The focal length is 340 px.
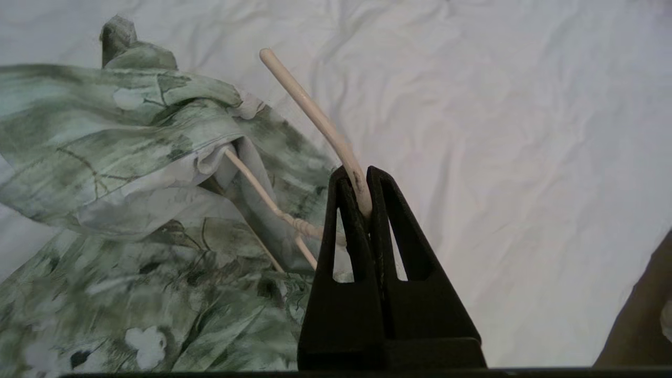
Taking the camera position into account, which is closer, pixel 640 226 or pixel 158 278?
pixel 158 278

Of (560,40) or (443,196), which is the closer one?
(443,196)

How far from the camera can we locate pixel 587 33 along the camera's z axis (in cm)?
55.9

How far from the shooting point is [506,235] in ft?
1.527

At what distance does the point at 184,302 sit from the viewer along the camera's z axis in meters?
0.364

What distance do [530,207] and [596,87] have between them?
244 mm

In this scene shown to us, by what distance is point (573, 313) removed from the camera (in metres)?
0.458

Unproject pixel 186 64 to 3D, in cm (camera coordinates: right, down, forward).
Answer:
(-20.6, -17.3, 46.0)

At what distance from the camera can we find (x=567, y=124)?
517 mm

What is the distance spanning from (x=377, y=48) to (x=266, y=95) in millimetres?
182

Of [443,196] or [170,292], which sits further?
[443,196]

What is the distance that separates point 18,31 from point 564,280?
0.800 m

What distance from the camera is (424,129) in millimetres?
485

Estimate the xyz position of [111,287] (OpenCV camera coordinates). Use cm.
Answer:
(-24.5, 10.5, 36.4)

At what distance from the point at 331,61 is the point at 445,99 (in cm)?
17.7

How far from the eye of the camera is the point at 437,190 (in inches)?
18.37

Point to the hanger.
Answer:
[315,115]

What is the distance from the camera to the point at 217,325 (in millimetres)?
350
